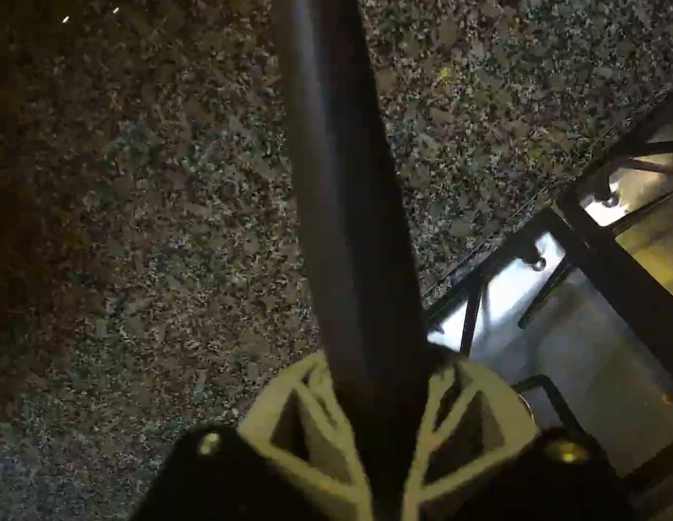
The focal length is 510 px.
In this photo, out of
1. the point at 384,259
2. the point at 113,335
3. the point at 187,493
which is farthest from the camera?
the point at 113,335

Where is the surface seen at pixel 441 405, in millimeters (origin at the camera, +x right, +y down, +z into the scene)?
(20, 28, 96)

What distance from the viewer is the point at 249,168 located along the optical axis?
452mm

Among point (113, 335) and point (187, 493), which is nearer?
point (187, 493)

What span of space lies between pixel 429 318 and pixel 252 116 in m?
0.237

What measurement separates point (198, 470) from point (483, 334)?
354mm

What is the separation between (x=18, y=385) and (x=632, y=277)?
61.6 centimetres

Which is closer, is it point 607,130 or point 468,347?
point 468,347

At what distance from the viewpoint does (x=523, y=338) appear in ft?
1.209

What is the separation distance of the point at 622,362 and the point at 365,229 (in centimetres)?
26.6

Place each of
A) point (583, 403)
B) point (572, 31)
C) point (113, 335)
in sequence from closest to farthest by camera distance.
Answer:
point (583, 403) < point (572, 31) < point (113, 335)

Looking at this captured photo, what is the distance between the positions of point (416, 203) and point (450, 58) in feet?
0.460

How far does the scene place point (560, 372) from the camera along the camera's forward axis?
0.325m

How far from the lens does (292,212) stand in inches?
18.77

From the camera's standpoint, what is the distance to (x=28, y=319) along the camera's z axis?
1.687 ft

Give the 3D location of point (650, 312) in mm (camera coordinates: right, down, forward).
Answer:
(191, 35, 286)

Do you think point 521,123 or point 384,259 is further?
point 521,123

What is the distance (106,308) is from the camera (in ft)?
1.685

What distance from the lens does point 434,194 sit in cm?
47.7

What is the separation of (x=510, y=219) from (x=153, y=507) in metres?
0.476

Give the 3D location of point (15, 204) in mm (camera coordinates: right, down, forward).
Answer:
(-296, -48, 452)

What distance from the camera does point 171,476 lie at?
78 mm

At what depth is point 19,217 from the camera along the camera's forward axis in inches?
18.06
